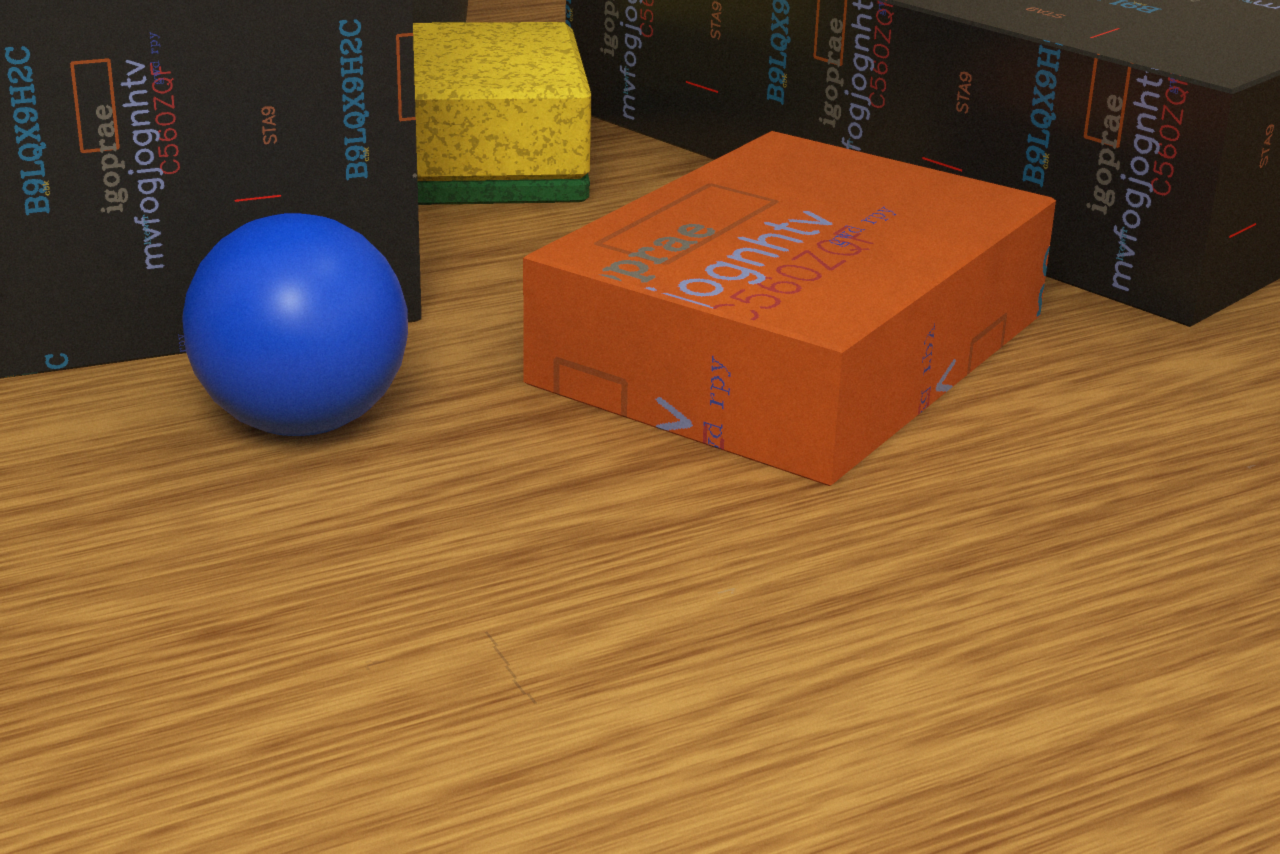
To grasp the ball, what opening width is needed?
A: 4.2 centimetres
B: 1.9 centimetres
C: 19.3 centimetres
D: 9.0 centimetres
A
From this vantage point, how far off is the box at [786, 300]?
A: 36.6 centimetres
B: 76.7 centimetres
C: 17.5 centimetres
A
